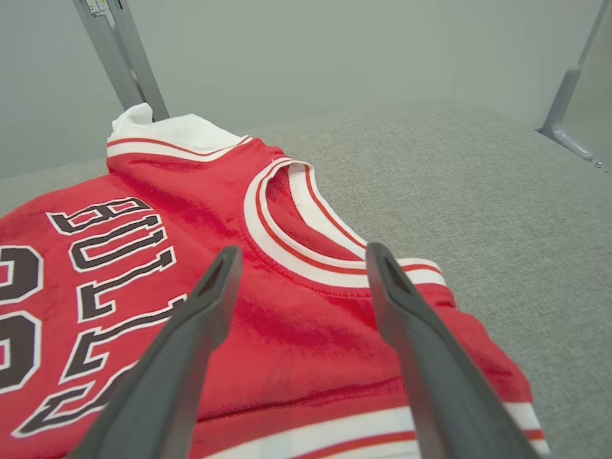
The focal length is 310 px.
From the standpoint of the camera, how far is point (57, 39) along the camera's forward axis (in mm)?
478

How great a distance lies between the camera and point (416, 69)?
668 mm

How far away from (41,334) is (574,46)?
105.2 cm

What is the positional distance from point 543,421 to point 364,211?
14.5 centimetres

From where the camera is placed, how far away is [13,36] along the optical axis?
456 millimetres

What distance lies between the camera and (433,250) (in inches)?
7.80

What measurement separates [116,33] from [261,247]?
0.54m

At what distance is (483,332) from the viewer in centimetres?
14.2

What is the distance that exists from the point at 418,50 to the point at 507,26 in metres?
0.20

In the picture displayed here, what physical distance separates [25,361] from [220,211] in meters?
0.13

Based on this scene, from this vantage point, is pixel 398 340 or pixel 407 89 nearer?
pixel 398 340

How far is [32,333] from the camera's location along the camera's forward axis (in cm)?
15.8

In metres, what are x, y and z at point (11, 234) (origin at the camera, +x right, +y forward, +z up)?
(-0.189, 0.190, -0.003)

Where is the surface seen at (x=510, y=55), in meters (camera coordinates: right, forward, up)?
(0.452, 0.697, 0.385)

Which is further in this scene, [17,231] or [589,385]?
[17,231]

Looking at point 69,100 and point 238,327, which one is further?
point 69,100

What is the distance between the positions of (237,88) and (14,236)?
504 mm

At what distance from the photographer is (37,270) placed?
18.0 cm

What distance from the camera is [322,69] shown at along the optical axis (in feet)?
2.04

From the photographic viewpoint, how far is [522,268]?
0.19 meters

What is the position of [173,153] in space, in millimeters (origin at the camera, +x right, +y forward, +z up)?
(-111, 262, 64)

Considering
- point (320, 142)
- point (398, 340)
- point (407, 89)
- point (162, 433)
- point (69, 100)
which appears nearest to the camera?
point (162, 433)

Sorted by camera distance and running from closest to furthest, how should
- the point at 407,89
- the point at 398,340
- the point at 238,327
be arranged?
the point at 398,340, the point at 238,327, the point at 407,89
